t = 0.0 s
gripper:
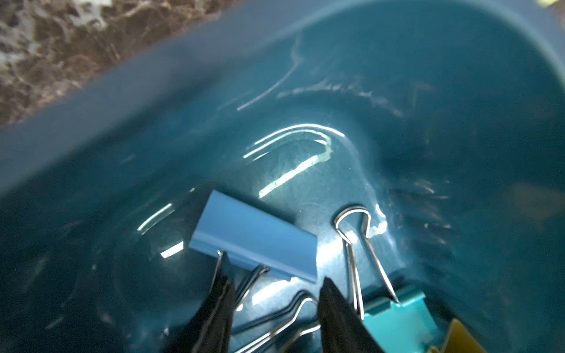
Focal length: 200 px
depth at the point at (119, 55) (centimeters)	7.7
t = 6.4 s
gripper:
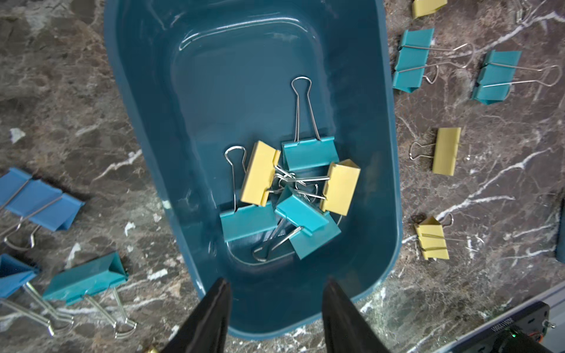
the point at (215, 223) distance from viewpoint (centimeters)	18.7
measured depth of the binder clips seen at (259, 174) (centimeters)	17.2
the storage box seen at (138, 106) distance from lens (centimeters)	10.8
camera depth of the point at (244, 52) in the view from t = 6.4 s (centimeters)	16.9
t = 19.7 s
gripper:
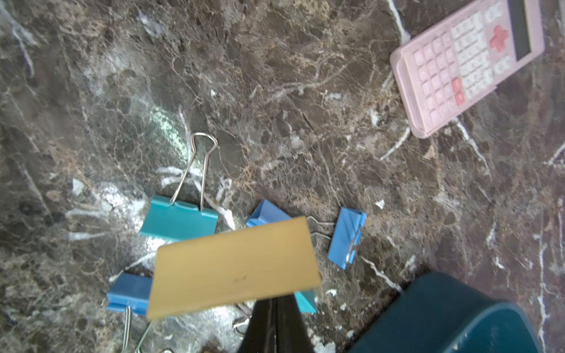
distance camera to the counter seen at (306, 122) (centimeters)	17.3
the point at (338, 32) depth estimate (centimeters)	16.7
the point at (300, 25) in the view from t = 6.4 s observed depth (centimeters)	17.3
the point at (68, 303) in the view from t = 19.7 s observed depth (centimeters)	15.4
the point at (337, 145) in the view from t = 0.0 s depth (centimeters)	9.6
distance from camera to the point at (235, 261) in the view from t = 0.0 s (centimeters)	8.5
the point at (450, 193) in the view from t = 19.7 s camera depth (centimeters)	22.7
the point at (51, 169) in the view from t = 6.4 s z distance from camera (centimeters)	15.7
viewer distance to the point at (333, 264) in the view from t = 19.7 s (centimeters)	20.5
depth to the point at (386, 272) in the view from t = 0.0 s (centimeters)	11.0
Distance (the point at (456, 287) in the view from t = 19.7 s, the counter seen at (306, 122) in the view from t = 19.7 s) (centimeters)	22.6
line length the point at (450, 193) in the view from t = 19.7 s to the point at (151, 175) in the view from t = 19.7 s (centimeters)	30.6
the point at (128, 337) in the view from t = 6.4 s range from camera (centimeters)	19.7
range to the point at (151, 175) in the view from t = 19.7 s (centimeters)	15.2
